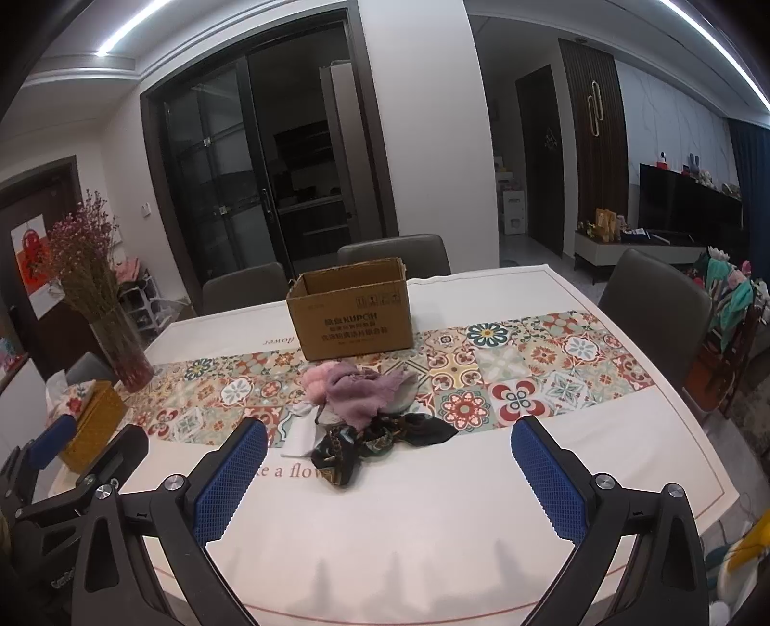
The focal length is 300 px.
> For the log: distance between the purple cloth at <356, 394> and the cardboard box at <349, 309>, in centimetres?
18.0 centimetres
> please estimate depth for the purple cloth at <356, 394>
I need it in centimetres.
43.4 centimetres
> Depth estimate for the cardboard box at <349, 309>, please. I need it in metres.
0.551 metres
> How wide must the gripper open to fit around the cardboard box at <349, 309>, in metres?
0.227 metres
